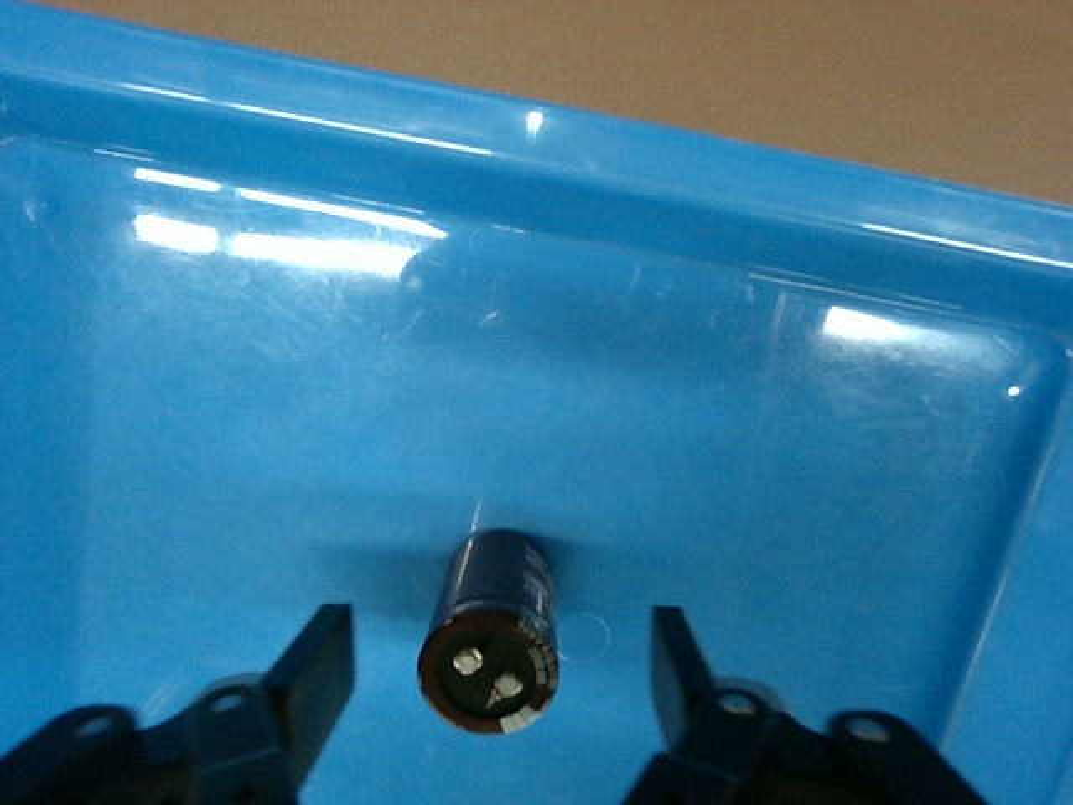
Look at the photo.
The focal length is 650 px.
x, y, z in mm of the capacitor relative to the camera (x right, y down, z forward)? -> (-11, 53, 138)
